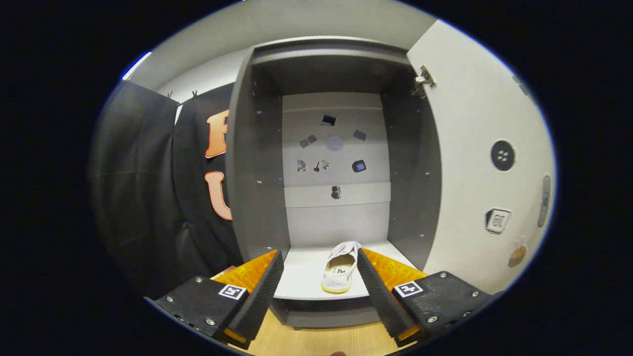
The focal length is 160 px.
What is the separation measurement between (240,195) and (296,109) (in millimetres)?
411

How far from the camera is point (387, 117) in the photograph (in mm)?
465

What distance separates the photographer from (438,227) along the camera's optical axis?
240 mm

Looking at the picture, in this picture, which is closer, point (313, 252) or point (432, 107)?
point (432, 107)

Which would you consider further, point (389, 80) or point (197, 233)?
point (197, 233)

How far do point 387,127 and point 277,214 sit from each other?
459 millimetres

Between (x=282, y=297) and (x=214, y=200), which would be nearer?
(x=282, y=297)

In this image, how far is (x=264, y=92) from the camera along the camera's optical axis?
31.1 centimetres

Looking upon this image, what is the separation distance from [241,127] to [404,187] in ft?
1.357

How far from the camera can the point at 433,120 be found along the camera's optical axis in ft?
0.760

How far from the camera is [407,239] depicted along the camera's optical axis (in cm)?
36.9

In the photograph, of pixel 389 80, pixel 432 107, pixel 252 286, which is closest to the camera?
pixel 252 286

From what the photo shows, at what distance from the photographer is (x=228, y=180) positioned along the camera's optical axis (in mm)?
213

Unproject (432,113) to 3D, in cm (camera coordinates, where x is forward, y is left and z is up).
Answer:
(22.9, -21.5, 15.6)

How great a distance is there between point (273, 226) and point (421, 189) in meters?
0.358

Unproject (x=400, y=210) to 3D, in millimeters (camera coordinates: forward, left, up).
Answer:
(422, -228, -87)

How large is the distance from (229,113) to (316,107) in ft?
1.170

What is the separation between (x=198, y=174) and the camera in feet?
2.151

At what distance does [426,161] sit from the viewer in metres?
0.289

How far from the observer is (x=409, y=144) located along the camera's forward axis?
353mm

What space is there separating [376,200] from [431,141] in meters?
0.293

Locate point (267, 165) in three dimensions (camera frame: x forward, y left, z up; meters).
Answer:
(0.357, 0.124, 0.049)

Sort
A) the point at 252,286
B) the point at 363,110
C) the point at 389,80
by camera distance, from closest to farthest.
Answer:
the point at 252,286
the point at 389,80
the point at 363,110
